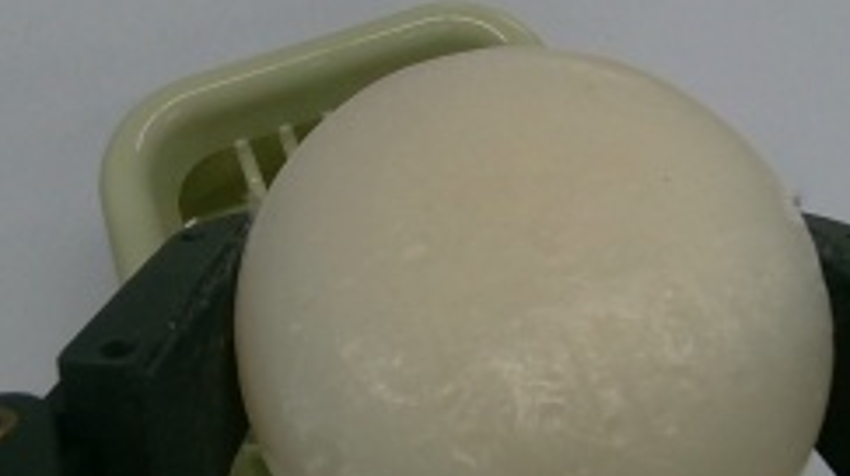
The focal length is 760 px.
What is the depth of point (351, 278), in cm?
7.4
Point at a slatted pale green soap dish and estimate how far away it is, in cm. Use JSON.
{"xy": [208, 138], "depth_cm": 14.1}
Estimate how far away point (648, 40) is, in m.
0.184
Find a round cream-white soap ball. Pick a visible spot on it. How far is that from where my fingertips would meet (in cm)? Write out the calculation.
Where the fingertips would meet: pixel (498, 267), depth ~ 11.4 cm
Round cream-white soap ball: pixel (533, 306), depth ~ 7.0 cm
Forward = object depth - fingertip depth = 7.0 - 11.4 = -4.4 cm
Right of the fingertips ~ 0.0 cm
Down from the fingertips ~ 0.1 cm
Distance = sqrt(forward**2 + right**2 + down**2) = sqrt((-4.4)**2 + 0.0**2 + 0.1**2) = 4.4 cm
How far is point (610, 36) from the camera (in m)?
0.184
